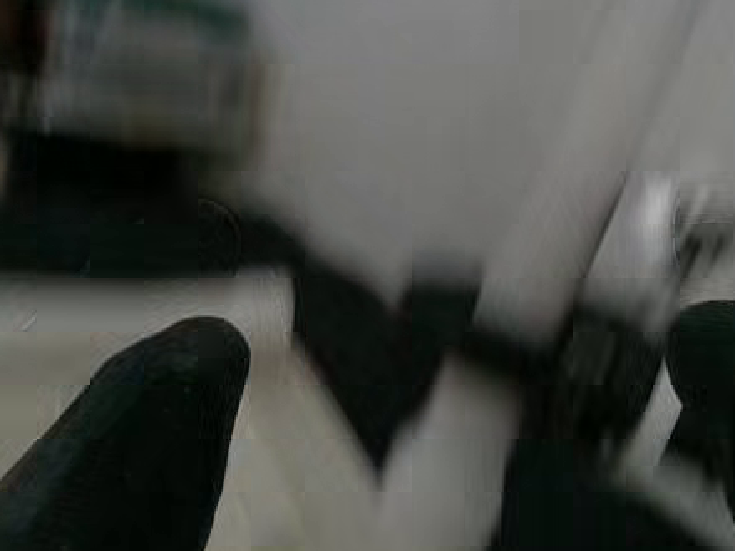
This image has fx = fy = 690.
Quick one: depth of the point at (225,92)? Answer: Somewhere near 88.3 centimeters.
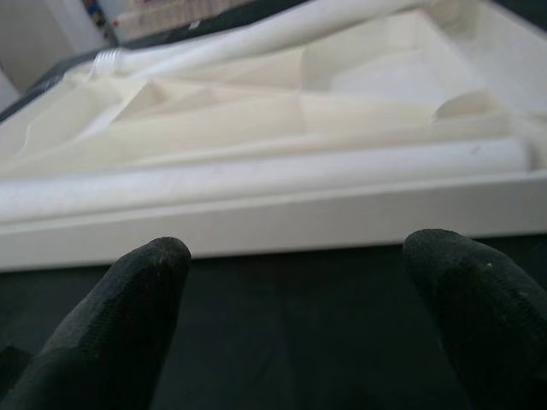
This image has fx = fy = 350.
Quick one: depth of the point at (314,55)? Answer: Somewhere near 29.0 centimeters.
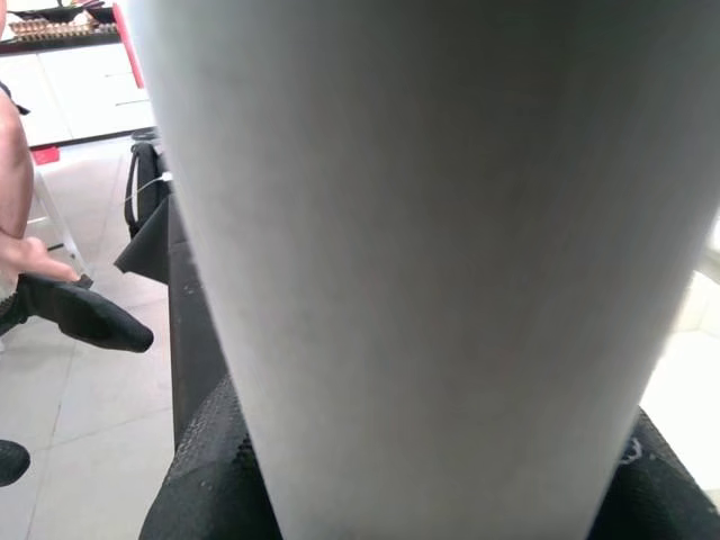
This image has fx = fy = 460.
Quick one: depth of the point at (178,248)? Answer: Somewhere near 43.6 centimeters.
